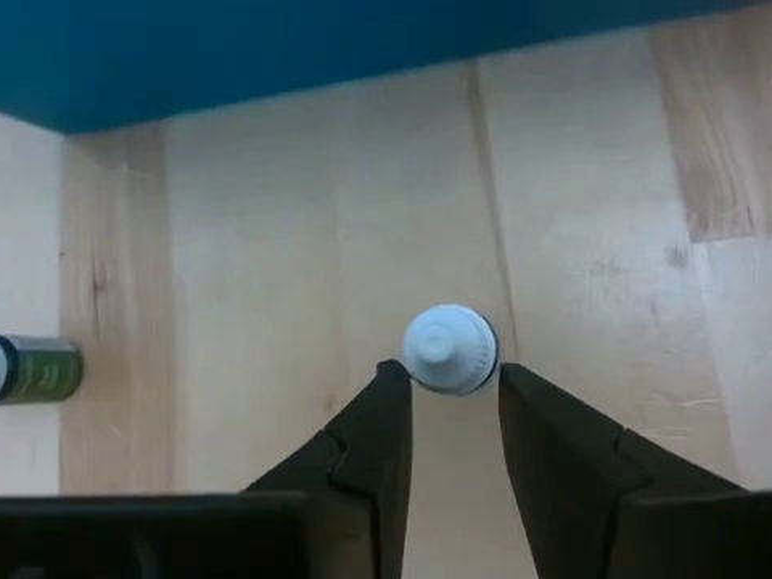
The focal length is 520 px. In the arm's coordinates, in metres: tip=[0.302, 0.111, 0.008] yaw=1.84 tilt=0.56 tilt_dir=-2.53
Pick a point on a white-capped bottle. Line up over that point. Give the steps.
White-capped bottle: at (449, 349)
Where the gripper would land: (455, 382)
Error right in the picture: about 0.000 m
Error up in the picture: about 0.006 m
Picture right, in the arm's axes = (cos(yaw), sin(yaw)) = (cos(1.84), sin(1.84)) = (-0.266, 0.964)
Picture up, in the arm's axes = (-sin(yaw), cos(yaw)) = (-0.964, -0.266)
Move = error right * picture right + error up * picture up = 0.000 * (-0.266, 0.964) + 0.006 * (-0.964, -0.266) = (-0.006, -0.002) m
Target = tip + move = (0.302, 0.111) + (-0.006, -0.002) = (0.296, 0.109) m
Length of the move = sqrt((-0.006)^2 + (-0.002)^2) = 0.006 m
Lined up before moving (within 0.02 m)? 0.006 < 0.02, so yes
